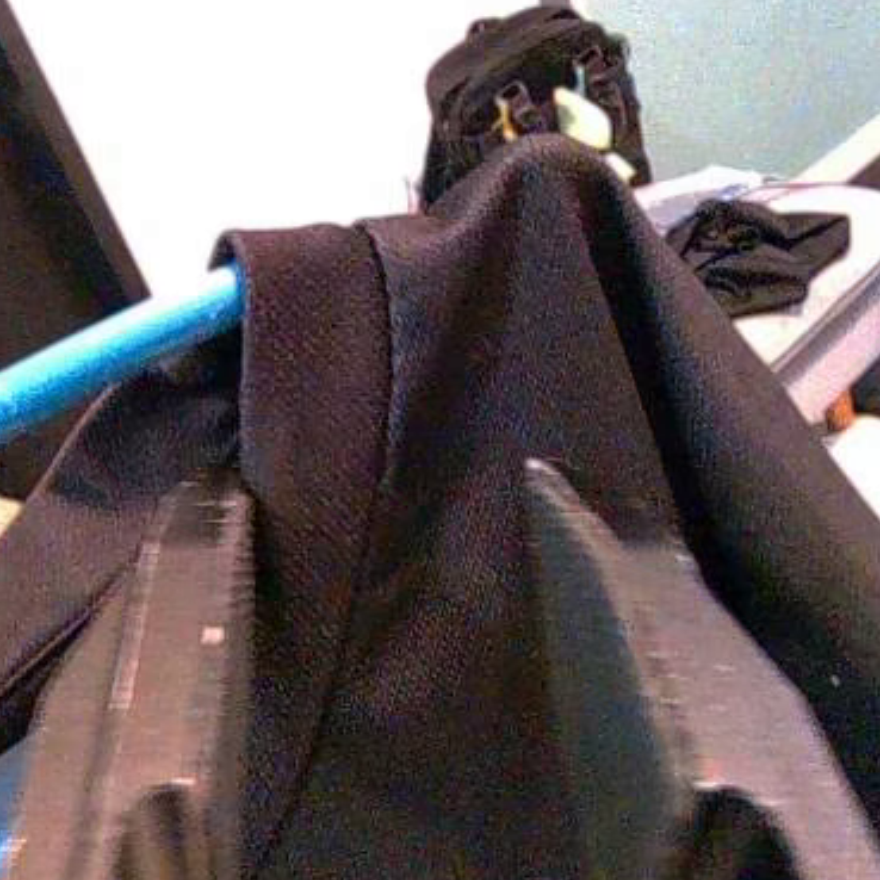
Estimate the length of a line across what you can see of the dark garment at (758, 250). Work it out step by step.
Real size ≈ 11.9 cm
Edges: (758, 203), (758, 311)
Size in the image = 311 - 203 = 108 px
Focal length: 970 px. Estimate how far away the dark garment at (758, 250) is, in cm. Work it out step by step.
Depth = focal length · real size / size in the image = 970 · 11.9 / 108 = 106.9 cm
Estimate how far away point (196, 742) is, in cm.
6.7
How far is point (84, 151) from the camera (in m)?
1.09
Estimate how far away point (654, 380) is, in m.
0.12
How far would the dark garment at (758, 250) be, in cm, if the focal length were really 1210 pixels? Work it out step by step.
Depth = focal length · real size / size in the image = 1210 · 11.9 / 108 = 133.3 cm
